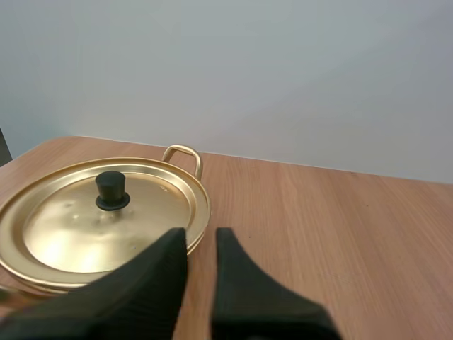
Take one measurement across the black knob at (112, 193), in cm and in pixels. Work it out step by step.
Real span ≈ 3.1 cm
Edge pixels: (112, 171), (112, 210)
Span in the image = 210 − 171 = 39 px
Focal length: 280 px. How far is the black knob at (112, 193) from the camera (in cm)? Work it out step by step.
Depth = focal length × real span ÷ span in the image = 280 × 3.1 ÷ 39 = 22.3 cm
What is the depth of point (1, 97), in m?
0.477
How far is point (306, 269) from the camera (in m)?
0.293
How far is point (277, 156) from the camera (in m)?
0.497
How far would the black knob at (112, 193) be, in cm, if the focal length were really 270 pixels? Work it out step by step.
Depth = focal length × real span ÷ span in the image = 270 × 3.1 ÷ 39 = 21.5 cm
